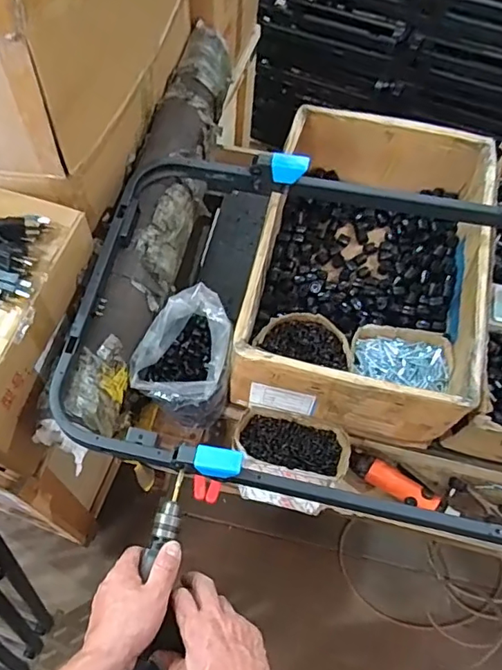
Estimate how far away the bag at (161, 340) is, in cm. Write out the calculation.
Edge pixels: (197, 283), (197, 428)
Actual size ≈ 23.5 cm
Size in pixels = 428 − 283 = 145 px
Focal length ≈ 530 px
Depth = focal length × actual size ÷ size in pixels = 530 × 23.5 ÷ 145 = 85.9 cm
